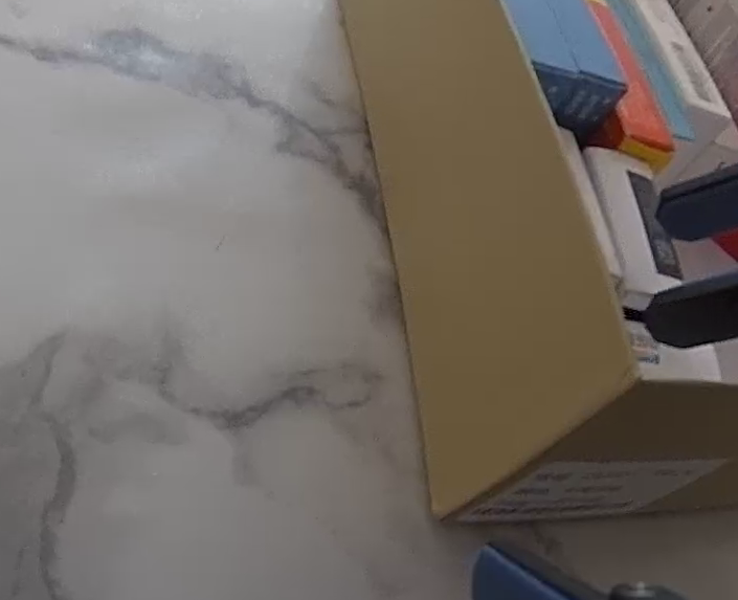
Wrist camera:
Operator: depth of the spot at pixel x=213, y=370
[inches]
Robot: 10.3in
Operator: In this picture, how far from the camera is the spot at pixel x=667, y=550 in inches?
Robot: 11.6in
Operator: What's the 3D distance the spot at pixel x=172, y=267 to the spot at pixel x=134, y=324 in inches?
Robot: 1.1in
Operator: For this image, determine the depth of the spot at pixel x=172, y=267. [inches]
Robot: 10.8in
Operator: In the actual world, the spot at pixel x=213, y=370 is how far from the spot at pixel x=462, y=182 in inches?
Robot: 4.1in
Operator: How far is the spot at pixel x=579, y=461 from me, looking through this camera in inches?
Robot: 8.2in
